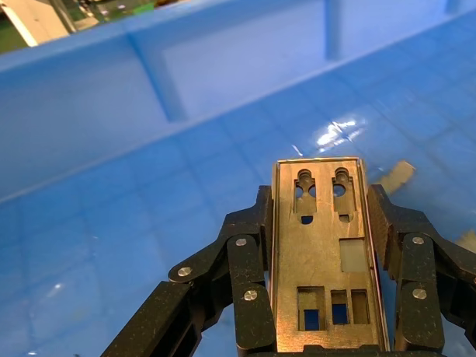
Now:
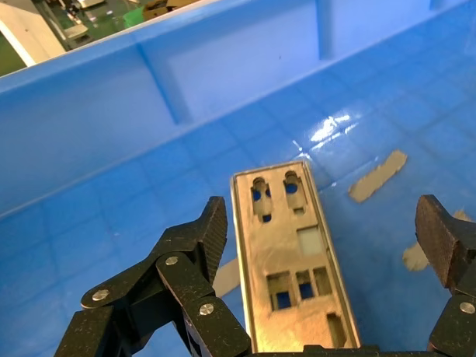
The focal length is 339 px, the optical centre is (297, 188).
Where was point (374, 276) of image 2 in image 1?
hidden
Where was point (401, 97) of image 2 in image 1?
[410, 104]
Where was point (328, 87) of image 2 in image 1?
[332, 90]
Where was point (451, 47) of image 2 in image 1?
[464, 54]
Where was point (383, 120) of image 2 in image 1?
[390, 127]
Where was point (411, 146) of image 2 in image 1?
[418, 157]
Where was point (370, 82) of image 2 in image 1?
[377, 86]
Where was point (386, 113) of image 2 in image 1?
[393, 120]
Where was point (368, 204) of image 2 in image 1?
hidden
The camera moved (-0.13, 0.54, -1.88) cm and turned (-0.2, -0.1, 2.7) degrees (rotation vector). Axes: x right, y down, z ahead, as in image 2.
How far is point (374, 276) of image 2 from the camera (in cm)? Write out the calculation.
Match in image 1: hidden, so can't triangulate
Depth by eye ≈ 19.9 cm
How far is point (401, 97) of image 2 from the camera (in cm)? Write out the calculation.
Match in image 1: (410, 104)
Lens distortion: small
Corrected for the turn = (410, 104) rotated by (0.2, 0.1, -2.7) degrees = (407, 97)
Shift in x = 407 - 401 = 6 px, too small to triangulate
Depth by eye ≈ 30.0 cm
